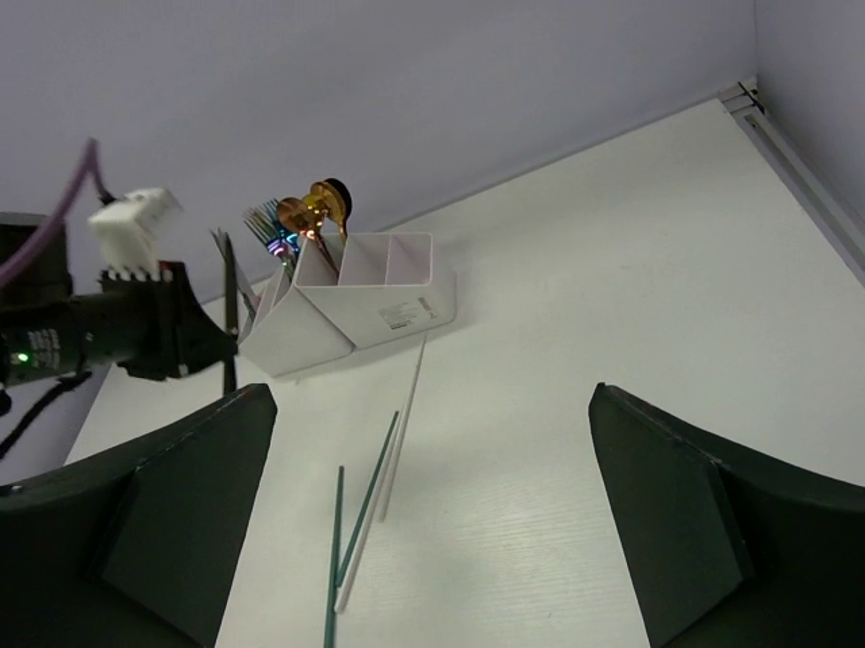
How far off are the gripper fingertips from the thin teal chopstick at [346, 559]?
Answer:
428 mm
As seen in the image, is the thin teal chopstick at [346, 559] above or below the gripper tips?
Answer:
below
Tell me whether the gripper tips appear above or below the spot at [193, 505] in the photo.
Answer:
above
